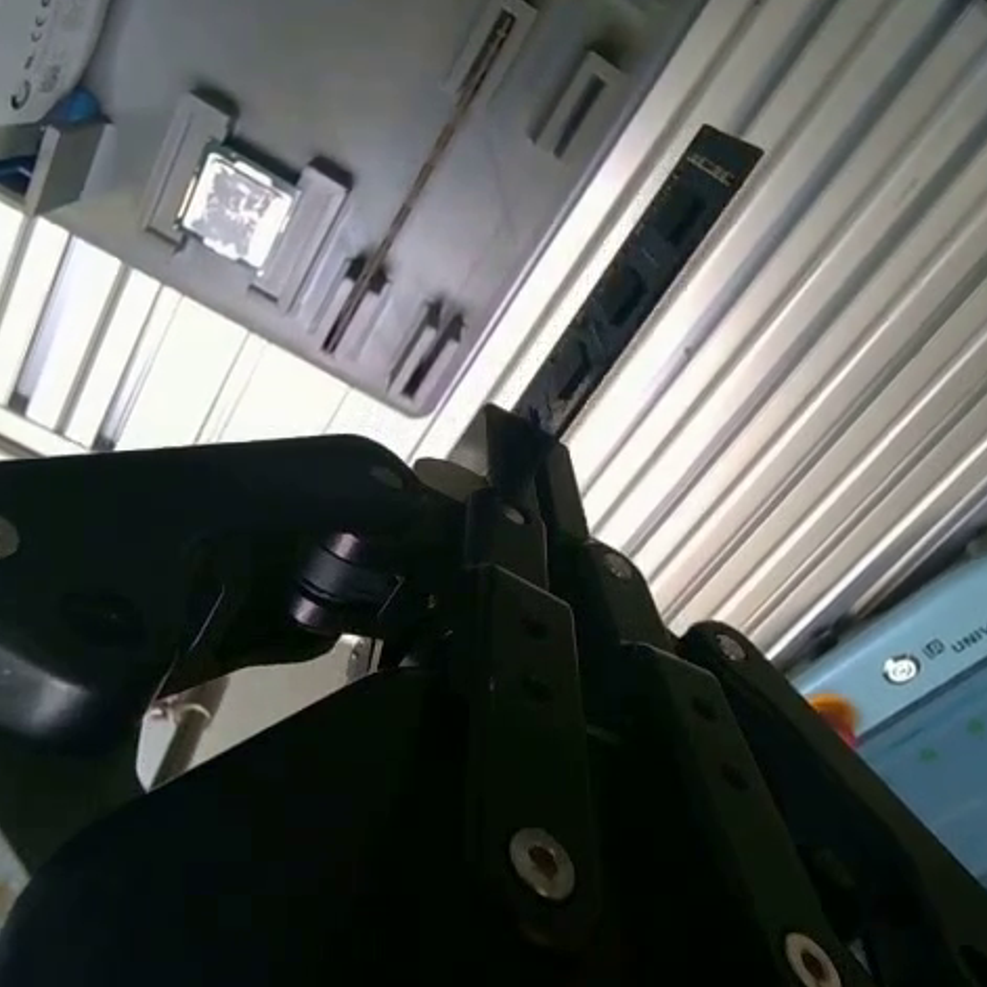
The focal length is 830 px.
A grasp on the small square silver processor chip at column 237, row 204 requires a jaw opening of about 3.6 cm.
